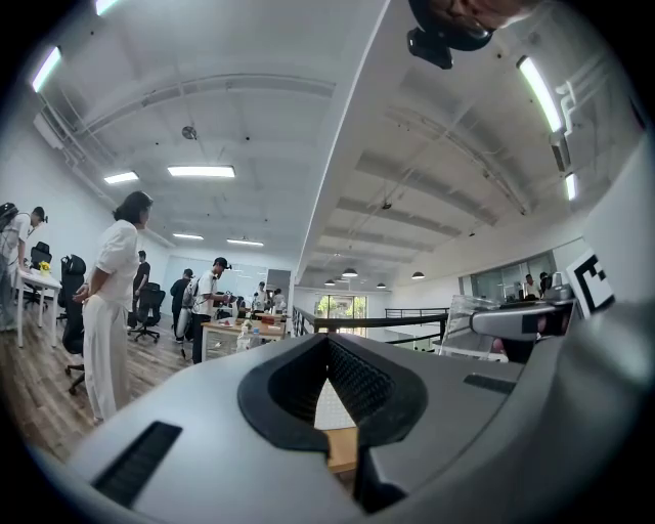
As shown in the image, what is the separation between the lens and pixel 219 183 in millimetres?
3096

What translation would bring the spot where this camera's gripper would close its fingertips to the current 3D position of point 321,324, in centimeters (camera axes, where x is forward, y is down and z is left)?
(110.0, 49.0, 3.8)

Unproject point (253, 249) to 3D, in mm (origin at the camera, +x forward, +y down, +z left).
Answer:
(5610, -364, 2762)

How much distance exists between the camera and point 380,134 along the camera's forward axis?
2022 millimetres

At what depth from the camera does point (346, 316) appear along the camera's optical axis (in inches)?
256.37

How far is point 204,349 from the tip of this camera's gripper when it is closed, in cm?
217.6

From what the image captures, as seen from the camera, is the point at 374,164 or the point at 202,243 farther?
the point at 202,243

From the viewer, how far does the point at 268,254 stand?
5707mm

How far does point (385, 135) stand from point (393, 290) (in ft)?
22.798

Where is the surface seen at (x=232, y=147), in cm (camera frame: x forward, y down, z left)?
(222.5, -202.8, 169.2)

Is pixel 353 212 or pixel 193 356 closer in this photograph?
pixel 193 356

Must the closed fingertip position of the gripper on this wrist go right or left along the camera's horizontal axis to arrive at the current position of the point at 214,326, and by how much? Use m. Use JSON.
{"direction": "left", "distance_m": 1.291}

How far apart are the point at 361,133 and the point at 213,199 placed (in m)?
4.444

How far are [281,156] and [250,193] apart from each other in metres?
1.516

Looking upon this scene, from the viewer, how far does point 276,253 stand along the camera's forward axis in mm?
5795

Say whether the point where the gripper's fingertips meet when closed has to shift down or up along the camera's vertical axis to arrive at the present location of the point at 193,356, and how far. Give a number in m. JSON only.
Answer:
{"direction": "down", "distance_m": 1.216}

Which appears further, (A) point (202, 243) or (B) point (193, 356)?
(A) point (202, 243)

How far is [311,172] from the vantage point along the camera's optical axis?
9.615 feet

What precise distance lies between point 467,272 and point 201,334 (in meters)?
7.834

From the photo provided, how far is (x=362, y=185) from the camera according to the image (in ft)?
10.947

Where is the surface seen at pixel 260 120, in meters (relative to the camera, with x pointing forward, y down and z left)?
(1.801, -2.129, 0.998)

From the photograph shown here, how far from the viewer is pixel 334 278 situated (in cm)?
693.8

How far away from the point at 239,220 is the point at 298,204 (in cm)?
225.9

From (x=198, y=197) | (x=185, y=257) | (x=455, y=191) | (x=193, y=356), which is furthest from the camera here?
(x=185, y=257)

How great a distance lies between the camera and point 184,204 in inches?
144.76

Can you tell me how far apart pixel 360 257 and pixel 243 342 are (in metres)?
6.285

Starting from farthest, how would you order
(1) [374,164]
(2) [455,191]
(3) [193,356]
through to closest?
(2) [455,191]
(1) [374,164]
(3) [193,356]
